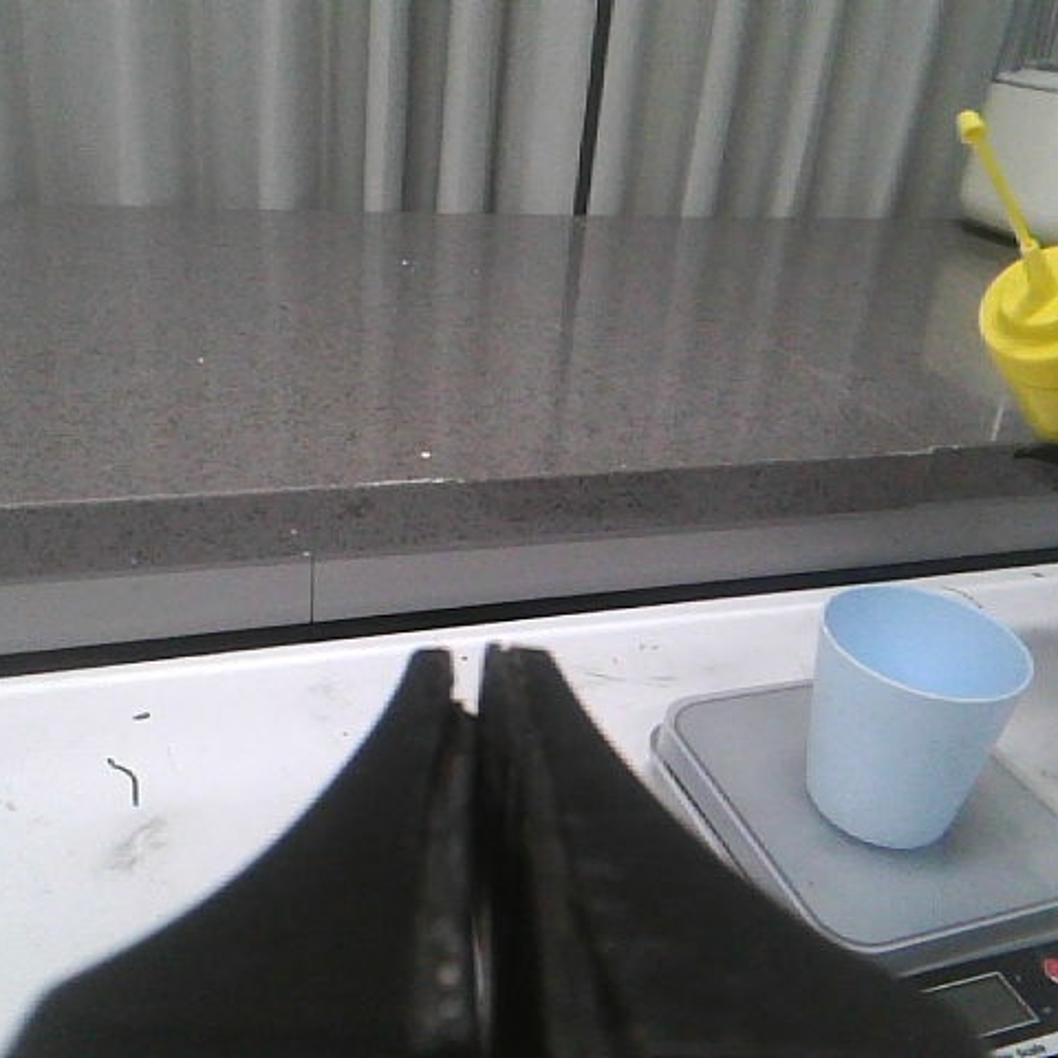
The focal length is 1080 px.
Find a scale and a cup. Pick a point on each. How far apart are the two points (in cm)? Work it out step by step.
Scale: at (1001, 915), depth ≈ 40.1 cm
Cup: at (922, 715), depth ≈ 38.4 cm
Offset across the image ≈ 8.5 cm
Depth offset = 40.1 − 38.4 = 1.7 cm
Total distance = √(offset across the image² + depth offset²) = √(8.5² + 1.7²) = 8.7 cm
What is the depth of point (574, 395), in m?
0.696
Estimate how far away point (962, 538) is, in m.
0.710
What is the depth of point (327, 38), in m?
1.106
